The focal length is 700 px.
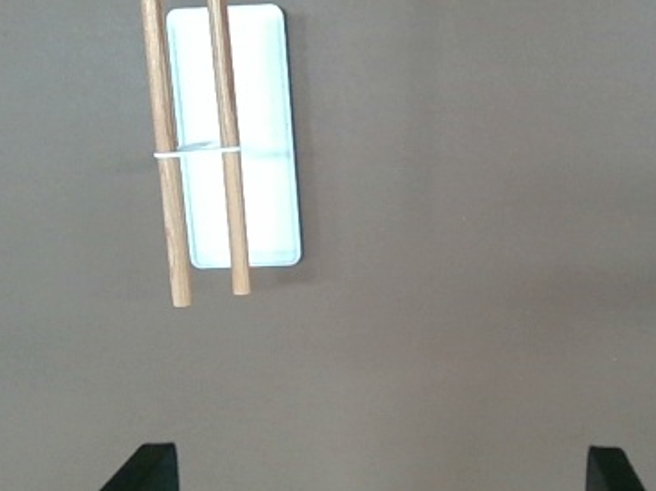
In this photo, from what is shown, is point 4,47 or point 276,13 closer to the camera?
point 276,13

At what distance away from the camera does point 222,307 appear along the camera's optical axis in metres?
0.702

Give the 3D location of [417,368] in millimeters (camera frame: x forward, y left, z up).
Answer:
(684, -90, -122)

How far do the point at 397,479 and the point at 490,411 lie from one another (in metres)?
0.120

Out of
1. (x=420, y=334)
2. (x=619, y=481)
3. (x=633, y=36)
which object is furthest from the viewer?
(x=420, y=334)

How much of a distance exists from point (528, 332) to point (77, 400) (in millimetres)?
459

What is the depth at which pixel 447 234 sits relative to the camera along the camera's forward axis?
65.4 centimetres

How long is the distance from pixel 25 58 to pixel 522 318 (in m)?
0.531

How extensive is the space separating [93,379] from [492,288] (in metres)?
0.410

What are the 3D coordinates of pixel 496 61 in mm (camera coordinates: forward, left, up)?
(617, -154, 169)

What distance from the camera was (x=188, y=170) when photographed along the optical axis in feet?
2.215

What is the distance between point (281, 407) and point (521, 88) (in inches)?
15.43

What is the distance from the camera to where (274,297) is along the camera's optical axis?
69.2 cm

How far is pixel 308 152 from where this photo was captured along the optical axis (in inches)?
25.98

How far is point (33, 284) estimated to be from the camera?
72.7cm

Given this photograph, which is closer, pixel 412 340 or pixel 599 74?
pixel 599 74

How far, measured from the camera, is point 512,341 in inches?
26.16

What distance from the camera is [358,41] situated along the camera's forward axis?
633 millimetres

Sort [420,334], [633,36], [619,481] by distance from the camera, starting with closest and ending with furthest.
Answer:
1. [619,481]
2. [633,36]
3. [420,334]

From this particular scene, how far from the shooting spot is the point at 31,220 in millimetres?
714

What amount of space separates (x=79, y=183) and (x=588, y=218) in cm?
48.8

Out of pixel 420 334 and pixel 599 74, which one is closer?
pixel 599 74

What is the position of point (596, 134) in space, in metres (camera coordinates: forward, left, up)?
(0.615, -0.249, 0.103)
